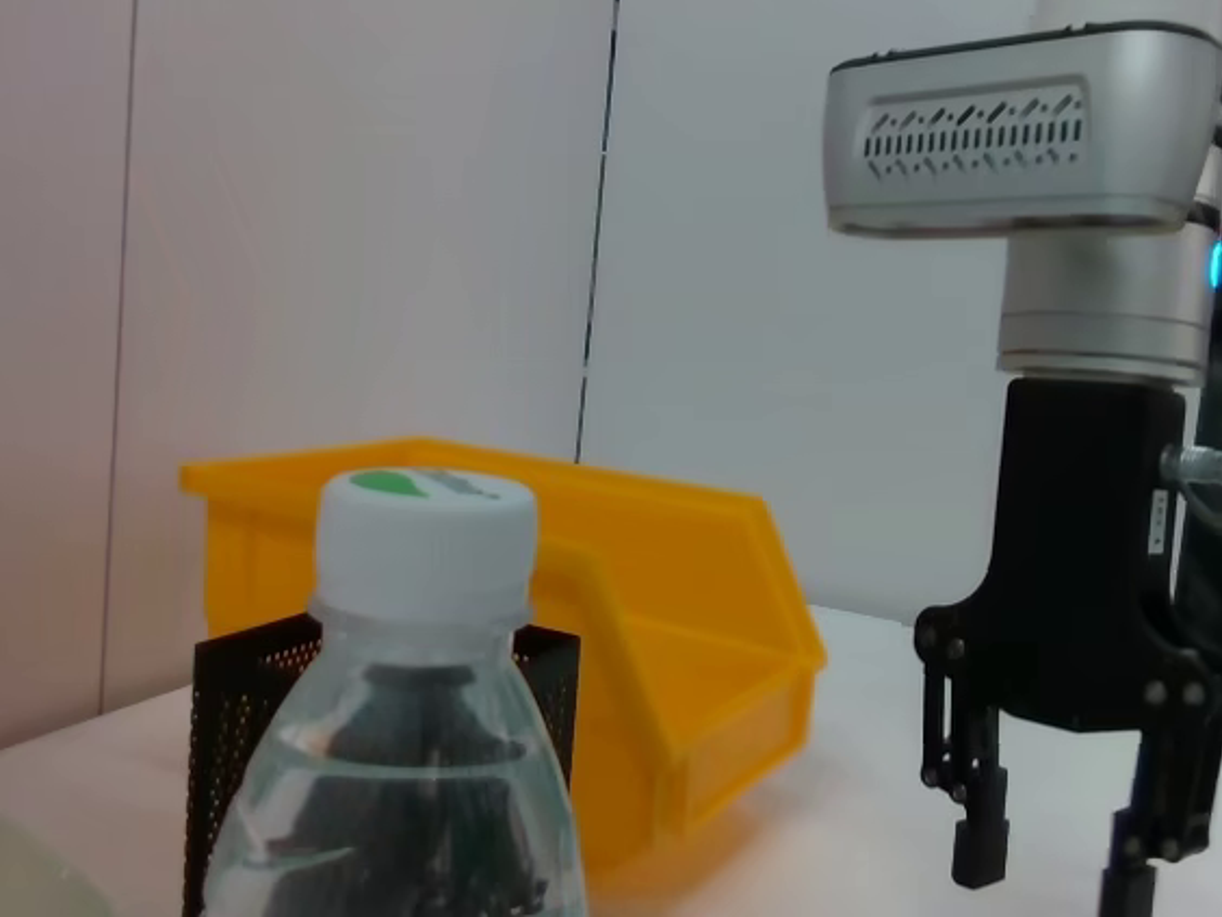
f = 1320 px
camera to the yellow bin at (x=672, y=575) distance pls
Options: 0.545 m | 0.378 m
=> 0.545 m
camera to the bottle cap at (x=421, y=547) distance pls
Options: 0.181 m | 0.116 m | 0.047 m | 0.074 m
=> 0.181 m
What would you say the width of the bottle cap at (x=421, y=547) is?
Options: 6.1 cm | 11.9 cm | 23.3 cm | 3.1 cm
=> 3.1 cm
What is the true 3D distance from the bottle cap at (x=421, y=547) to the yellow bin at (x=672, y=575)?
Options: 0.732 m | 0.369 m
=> 0.369 m
